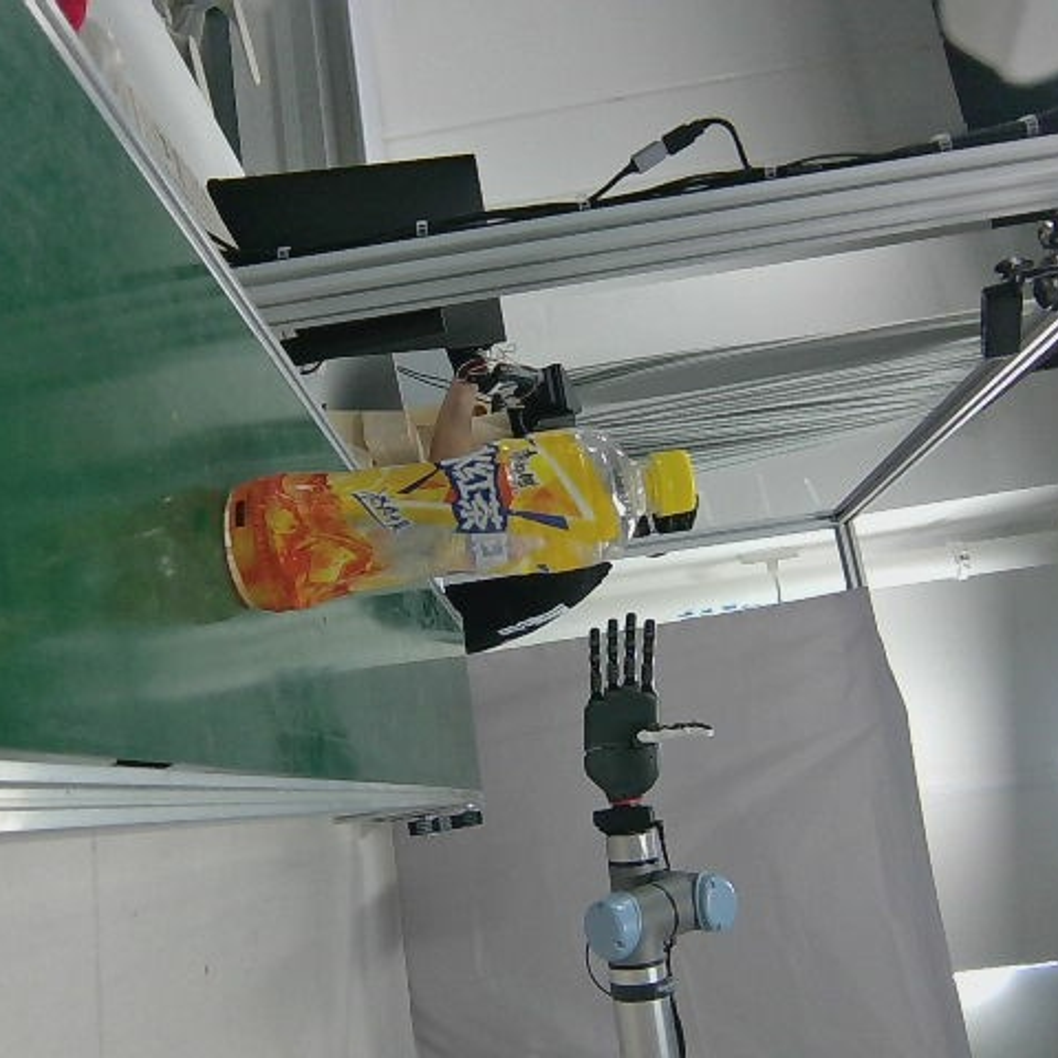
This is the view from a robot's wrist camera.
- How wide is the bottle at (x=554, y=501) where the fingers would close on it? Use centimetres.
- 5 cm.
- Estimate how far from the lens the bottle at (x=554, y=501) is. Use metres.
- 0.46 m.
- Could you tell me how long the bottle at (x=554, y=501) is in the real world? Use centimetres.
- 22 cm.
